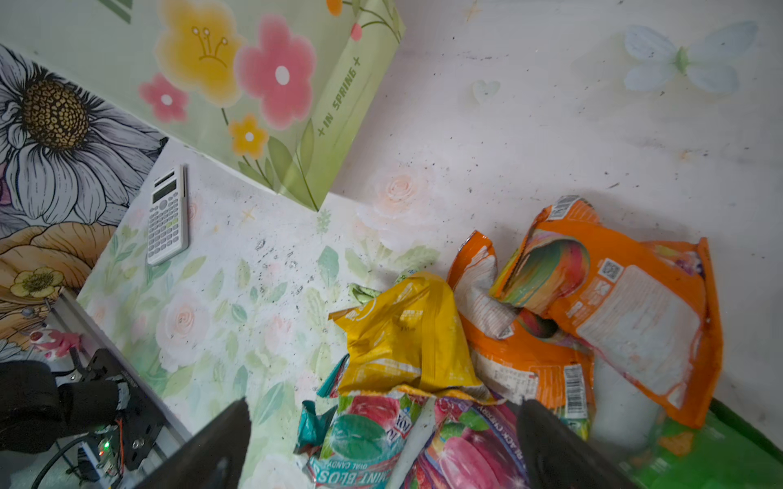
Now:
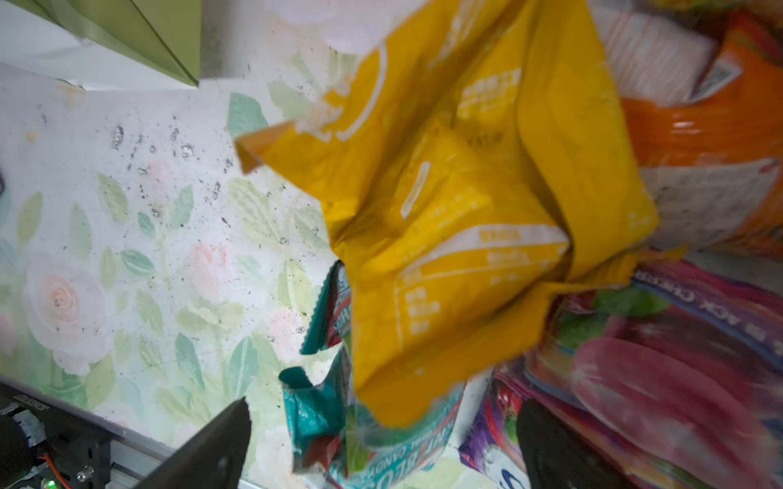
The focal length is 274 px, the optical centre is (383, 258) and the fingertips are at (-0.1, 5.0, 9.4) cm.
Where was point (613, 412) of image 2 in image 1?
[453, 478]
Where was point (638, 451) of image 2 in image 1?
out of view
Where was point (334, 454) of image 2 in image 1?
[314, 452]
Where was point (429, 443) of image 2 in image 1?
[364, 475]
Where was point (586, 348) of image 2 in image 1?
[451, 440]
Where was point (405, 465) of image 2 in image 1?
[347, 476]
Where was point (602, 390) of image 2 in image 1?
[452, 466]
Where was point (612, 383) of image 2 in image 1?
[457, 462]
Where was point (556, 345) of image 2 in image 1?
[439, 435]
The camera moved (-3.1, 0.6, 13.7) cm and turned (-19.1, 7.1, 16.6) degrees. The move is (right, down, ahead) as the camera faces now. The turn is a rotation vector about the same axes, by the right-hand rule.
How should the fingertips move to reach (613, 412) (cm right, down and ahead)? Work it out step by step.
Same point in image 1: (453, 478)
Lens distortion: small
Corrected for the turn = (453, 478) rotated by (19.1, -7.1, -16.6) degrees = (446, 335)
Parallax in x = 446 - 613 = -167 px
Pixels from centre = 446 - 383 = 63 px
Depth = (focal length * move right - pixels from centre * move ahead) / parallax = (274 * (-3.1) - 63 * 13.7) / (-167) = (-849.4 - 863.1) / (-167) = -1712.5 / (-167) = 10.3 cm
Right of the camera ~ 8.7 cm
Down from the camera ~ 5.4 cm
Offset = (right, down, depth) - fingertips = (8.7, 5.4, 10.3) - (-0.1, 5.0, 9.4) = (8.8, 0.4, 0.9) cm
Is that point where the fingertips would close? no
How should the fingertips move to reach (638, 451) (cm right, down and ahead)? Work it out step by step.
Same point in image 1: out of view, so can't triangulate
Estimated depth ~ 9.4 cm
Right of the camera ~ 8.8 cm
Down from the camera ~ 6.2 cm
Offset = (right, down, depth) - fingertips = (8.8, 6.2, 9.4) - (-0.1, 5.0, 9.4) = (8.9, 1.2, 0.0) cm
Is that point where the fingertips would close? no
